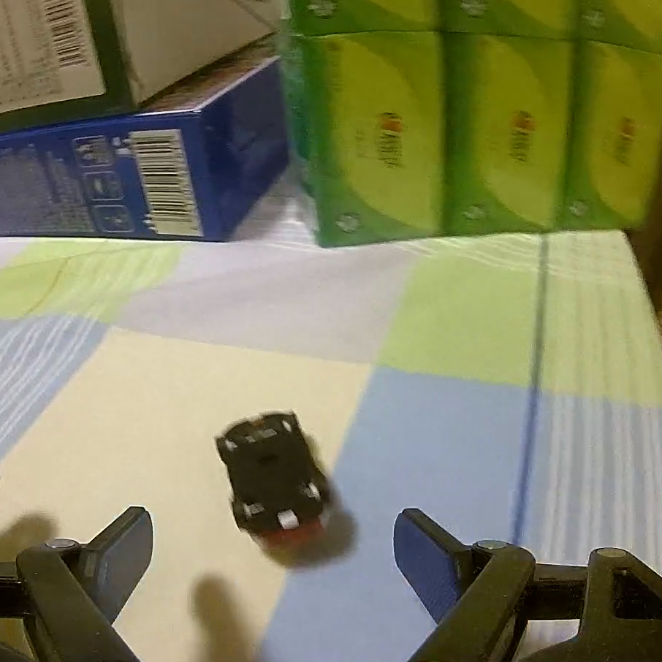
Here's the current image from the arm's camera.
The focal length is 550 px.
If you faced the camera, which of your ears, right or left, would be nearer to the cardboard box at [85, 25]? Right.
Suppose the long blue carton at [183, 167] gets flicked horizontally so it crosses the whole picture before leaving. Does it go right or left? Right.
